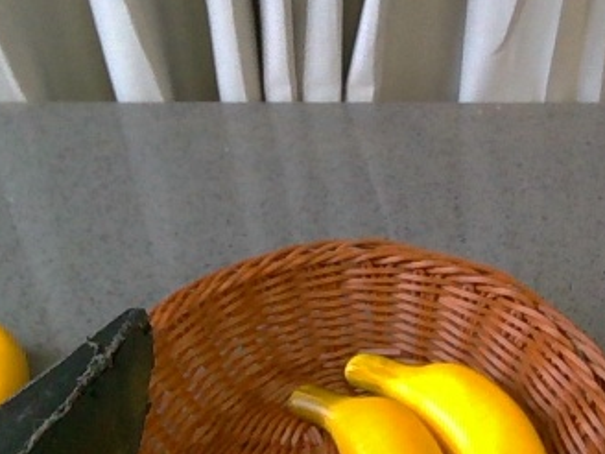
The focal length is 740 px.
Operator: I need to know: is pixel (235, 191) over 30 cm from the camera?
A) Yes B) No
Robot: A
Operator: which of pixel (600, 445) and pixel (281, 427) does the camera see from farther away
A) pixel (600, 445) B) pixel (281, 427)
Robot: B
Operator: What's the z-distance of pixel (399, 80) from the camera?
A) 142.0 cm B) 96.1 cm C) 65.1 cm
Robot: C
